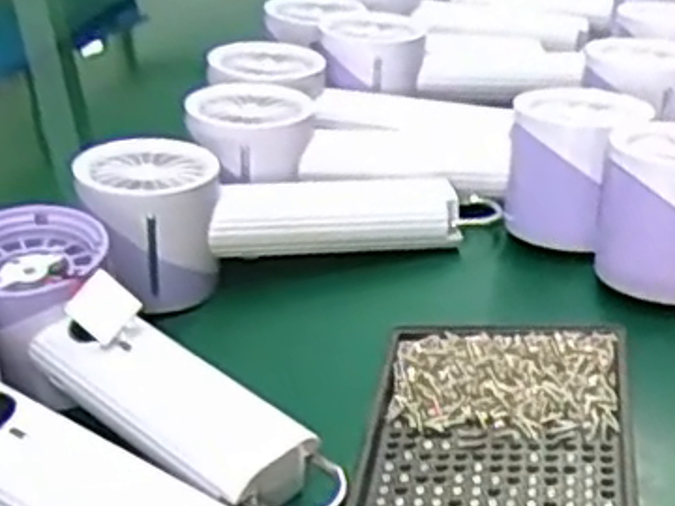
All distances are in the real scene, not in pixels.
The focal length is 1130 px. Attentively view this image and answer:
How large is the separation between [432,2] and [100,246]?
41.0 centimetres

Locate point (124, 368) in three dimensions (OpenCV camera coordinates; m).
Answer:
(-0.078, 0.042, 0.415)

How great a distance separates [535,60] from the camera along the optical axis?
706 mm

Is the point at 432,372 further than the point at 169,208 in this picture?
No

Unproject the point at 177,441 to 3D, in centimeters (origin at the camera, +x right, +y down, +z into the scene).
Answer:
(-5.5, 6.5, 38.9)

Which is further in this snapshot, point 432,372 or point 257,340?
point 257,340

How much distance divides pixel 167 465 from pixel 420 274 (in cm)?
19.5

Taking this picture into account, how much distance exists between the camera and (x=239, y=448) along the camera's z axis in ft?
1.252

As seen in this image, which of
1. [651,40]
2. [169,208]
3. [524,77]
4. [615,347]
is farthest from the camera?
[524,77]

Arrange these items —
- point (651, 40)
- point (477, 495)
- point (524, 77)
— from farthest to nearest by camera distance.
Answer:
point (524, 77), point (651, 40), point (477, 495)

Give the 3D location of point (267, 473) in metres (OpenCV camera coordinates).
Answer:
(-0.023, 0.073, 0.371)

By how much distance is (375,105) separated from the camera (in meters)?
0.635

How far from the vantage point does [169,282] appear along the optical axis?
50.5 cm

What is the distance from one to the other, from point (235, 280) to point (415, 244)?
88mm

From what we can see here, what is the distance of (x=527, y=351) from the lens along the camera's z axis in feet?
1.369

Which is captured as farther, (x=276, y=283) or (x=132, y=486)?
(x=276, y=283)

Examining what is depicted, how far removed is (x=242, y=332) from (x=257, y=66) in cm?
17.2

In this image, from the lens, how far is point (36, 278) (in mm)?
453

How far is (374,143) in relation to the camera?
0.593 m

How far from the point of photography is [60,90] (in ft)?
4.909

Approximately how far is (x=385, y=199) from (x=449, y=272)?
4.7 cm

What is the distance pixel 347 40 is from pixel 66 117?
37.38 inches

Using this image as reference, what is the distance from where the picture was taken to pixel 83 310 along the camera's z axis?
0.417 meters
